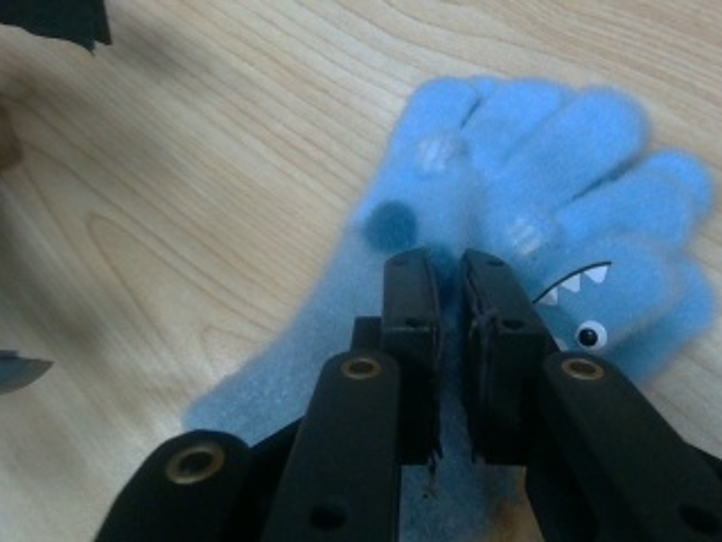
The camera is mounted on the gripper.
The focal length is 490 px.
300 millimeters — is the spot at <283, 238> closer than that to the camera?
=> yes
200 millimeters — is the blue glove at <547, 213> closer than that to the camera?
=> yes
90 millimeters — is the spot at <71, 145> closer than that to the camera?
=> no
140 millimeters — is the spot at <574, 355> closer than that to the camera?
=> yes
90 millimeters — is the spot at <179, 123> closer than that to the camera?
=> no
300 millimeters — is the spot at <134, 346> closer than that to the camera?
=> yes
